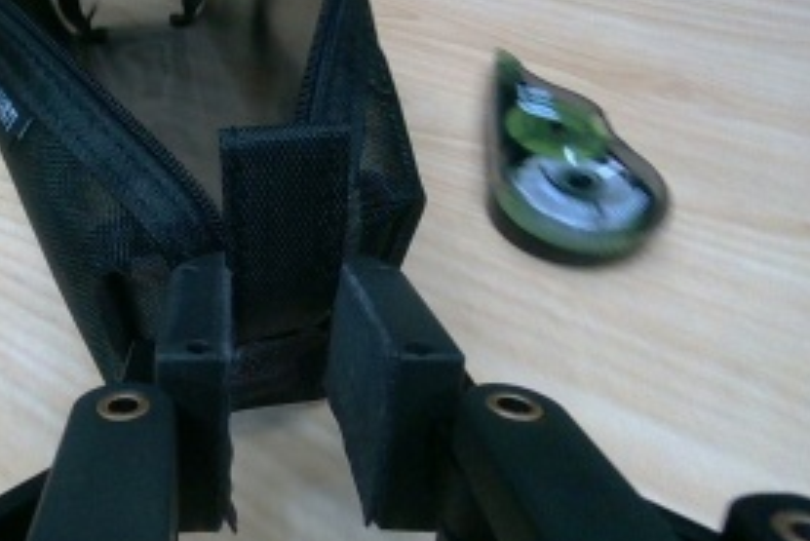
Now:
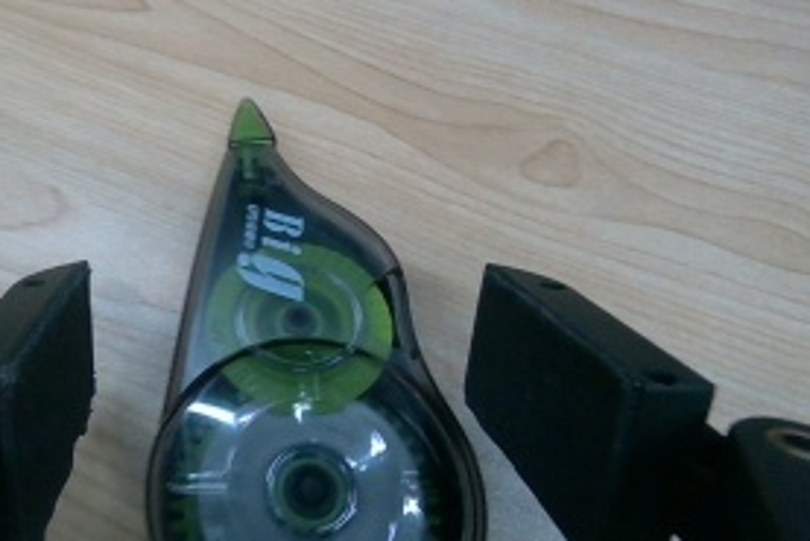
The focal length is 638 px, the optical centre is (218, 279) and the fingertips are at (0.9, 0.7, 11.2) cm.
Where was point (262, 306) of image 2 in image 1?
[537, 122]
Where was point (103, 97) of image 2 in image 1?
[406, 55]
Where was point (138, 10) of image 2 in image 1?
[413, 18]
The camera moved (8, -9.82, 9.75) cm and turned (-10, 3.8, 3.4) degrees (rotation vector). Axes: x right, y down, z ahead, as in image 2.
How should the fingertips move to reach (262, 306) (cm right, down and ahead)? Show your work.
Match in image 1: (537, 122)
Lens distortion: small
Without the rotation = (537, 122) rotated by (10, -3.8, -3.4) degrees = (490, -14)
Shift in y = -14 − 306 = -320 px
Pixels from centre = -14 − 279 = -293 px
Depth = (focal length × move down − pixels from centre × move ahead) ÷ shift = (638 × (-9.82) − (-293) × 9.75) ÷ (-320) = (-6265.16 − (-2856.75)) ÷ (-320) = -3408.41 ÷ (-320) = 10.7 cm
Right of the camera = (x − centre x) × depth ÷ focal length = (262 − 218) × 10.7 ÷ 638 = 0.7 cm
Down from the camera = (y − centre y) × depth ÷ focal length = (306 − 279) × 10.7 ÷ 638 = 0.5 cm
From the fingertips = (right, down, depth) − fingertips = (0.7, 0.5, 10.7) − (0.9, 0.7, 11.2) = (-0.2, -0.2, -0.5) cm
Would the fingertips close on that exact spot? yes
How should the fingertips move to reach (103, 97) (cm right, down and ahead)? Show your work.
Match in image 1: (406, 55)
Lens distortion: small
Without the rotation = (406, 55) rotated by (10, -3.8, -3.4) degrees = (356, -85)
Shift in x = 356 − 103 = 253 px
Pixels from centre = 356 − 218 = 138 px
Depth = (focal length × move right − pixels from centre × move ahead) ÷ shift = (638 × 8 − 138 × 9.75) ÷ 253 = (5104 − 1345.5) ÷ 253 = 3758.5 ÷ 253 = 14.9 cm
Right of the camera = (x − centre x) × depth ÷ focal length = (103 − 218) × 14.9 ÷ 638 = -2.7 cm
Down from the camera = (y − centre y) × depth ÷ focal length = (97 − 279) × 14.9 ÷ 638 = -4.3 cm
From the fingertips = (right, down, depth) − fingertips = (-2.7, -4.3, 14.9) − (0.9, 0.7, 11.2) = (-3.6, -5.0, 3.7) cm
Would the fingertips close on that exact spot? no
